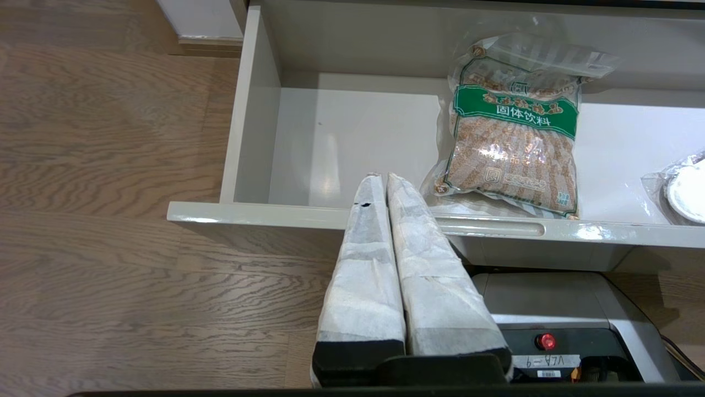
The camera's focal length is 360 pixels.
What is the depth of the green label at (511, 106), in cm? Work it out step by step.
True span: about 18.9 cm
Edges: (455, 95), (576, 120)
Span in pixels = sqrt((576 - 455)^2 + (120 - 95)^2) = 124 px
Distance = focal length * true span / span in pixels = 360 * 18.9 / 124 = 54.9 cm
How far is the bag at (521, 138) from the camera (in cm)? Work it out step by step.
True span: about 23.7 cm
Edges: (511, 203), (538, 37)
Span in pixels = sqrt((538 - 511)^2 + (203 - 37)^2) = 168 px
Distance = focal length * true span / span in pixels = 360 * 23.7 / 168 = 50.8 cm
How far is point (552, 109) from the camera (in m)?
0.550
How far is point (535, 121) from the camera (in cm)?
54.1
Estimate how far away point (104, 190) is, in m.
0.961
